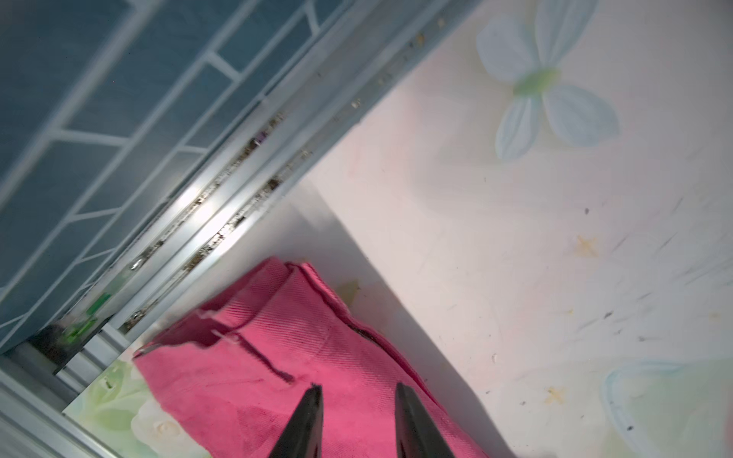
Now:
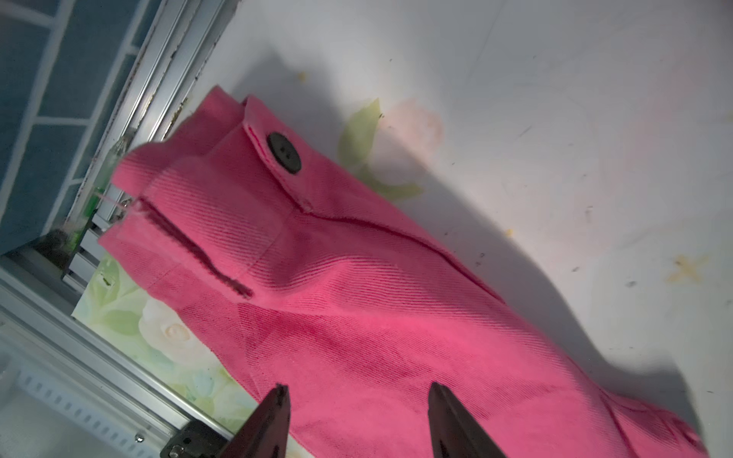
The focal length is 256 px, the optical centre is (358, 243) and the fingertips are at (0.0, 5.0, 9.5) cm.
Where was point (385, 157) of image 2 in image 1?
[361, 312]
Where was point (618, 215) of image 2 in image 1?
[512, 360]
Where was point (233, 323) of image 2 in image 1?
[231, 425]
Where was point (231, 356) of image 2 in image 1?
[225, 452]
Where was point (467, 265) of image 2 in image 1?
[421, 377]
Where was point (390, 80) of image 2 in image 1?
[366, 268]
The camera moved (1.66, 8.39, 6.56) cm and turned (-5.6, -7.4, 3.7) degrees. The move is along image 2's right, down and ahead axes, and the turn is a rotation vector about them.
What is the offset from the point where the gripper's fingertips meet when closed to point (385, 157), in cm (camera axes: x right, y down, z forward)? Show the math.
Match in image 1: (361, 312)
Lens distortion: small, but non-square pixels can throw off triangulation
Depth ~ 16.0 cm
Right of the camera ~ 1.7 cm
Down from the camera ~ -5.0 cm
From the fingertips = (right, down, depth) - fingertips = (1.7, -5.0, 16.0) - (0.0, 5.0, 9.5) = (1.7, -10.0, 6.5) cm
Between the fingers? no
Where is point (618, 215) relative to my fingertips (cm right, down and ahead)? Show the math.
Match in image 1: (512, 360)
Lens distortion: small, but non-square pixels can throw off triangulation
Depth ~ 15.8 cm
Right of the camera = (x - centre x) * depth / focal length = (618 - 358) * 15.8 / 256 = 16.0 cm
Down from the camera = (y - centre y) * depth / focal length = (215 - 243) * 15.8 / 256 = -1.7 cm
From the fingertips = (right, down, depth) - fingertips = (16.0, -1.7, 15.8) - (0.0, 5.0, 9.5) = (16.0, -6.7, 6.3) cm
Between the fingers? no
